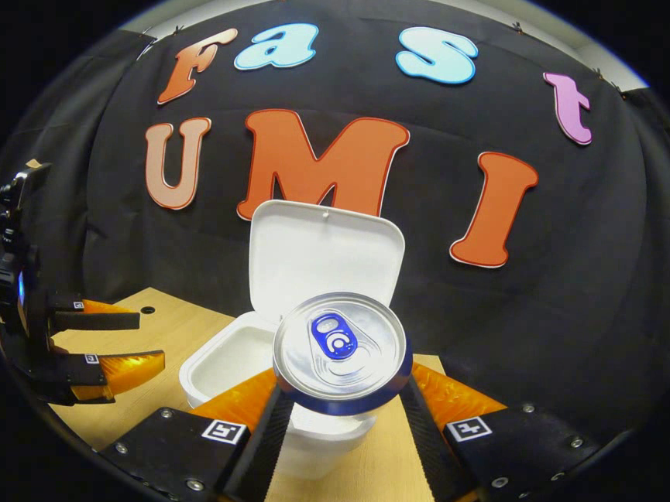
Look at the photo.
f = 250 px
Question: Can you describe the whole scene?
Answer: A gripper with orange fingers holds a drink can above an open white container on a wooden table. Another gripper with orange fingers is at the left. Behind them is a black cloth backdrop with large colorful letters that spell "Fast UMI".

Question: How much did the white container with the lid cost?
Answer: The photo can't show its price.

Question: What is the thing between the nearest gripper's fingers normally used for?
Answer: It is a can normally used to hold a drink.

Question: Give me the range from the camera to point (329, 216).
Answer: 27.7 cm

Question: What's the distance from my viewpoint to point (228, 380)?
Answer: 27.1 cm

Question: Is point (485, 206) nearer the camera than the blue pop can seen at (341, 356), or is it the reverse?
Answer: the blue pop can seen at (341, 356)

